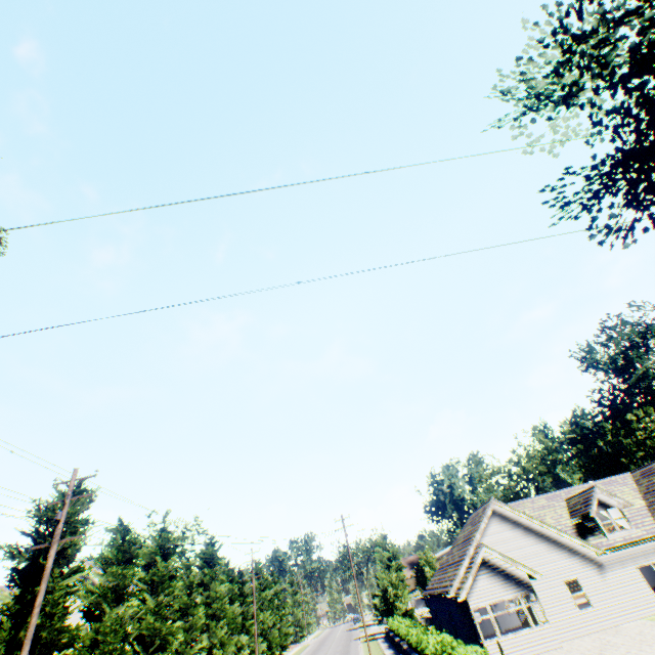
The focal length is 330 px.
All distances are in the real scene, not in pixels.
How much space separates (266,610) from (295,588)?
1342 inches

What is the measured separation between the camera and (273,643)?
4481cm

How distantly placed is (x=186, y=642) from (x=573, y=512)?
104 feet

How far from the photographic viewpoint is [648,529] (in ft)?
73.9

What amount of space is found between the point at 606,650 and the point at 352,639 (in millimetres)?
47554

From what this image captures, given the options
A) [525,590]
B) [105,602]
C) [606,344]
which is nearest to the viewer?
[105,602]

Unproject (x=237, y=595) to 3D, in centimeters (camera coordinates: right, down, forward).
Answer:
(-1002, 2996, 3666)

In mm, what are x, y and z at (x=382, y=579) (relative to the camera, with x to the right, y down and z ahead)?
(11243, 51804, 67250)

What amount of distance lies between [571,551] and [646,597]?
13.5 feet

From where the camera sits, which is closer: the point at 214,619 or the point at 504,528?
the point at 504,528

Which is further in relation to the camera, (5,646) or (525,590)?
(525,590)

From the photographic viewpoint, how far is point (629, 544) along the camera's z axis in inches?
849

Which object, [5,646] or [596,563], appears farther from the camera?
[596,563]

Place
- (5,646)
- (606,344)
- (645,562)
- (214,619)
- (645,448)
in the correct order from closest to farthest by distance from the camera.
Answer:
(5,646), (645,562), (214,619), (645,448), (606,344)

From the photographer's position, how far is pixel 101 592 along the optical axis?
742 inches

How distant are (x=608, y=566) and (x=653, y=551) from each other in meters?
3.39

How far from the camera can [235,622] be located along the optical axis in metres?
34.7

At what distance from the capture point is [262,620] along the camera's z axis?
47375 millimetres

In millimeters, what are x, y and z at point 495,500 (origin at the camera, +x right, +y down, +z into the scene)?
(12177, 12547, 23688)

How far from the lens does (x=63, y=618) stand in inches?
569

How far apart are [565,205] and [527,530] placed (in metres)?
24.9

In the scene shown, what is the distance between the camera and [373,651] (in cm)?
3297

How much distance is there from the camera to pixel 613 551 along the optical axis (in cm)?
2147
